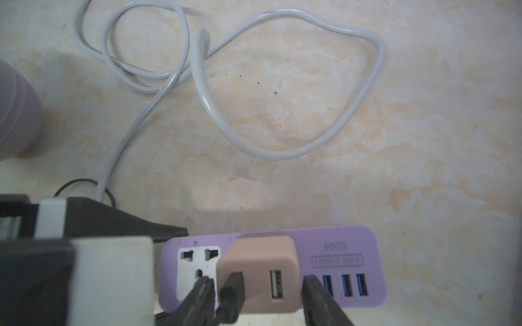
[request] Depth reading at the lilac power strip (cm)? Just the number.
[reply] 11.7
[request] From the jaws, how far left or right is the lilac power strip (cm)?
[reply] 6.0 right
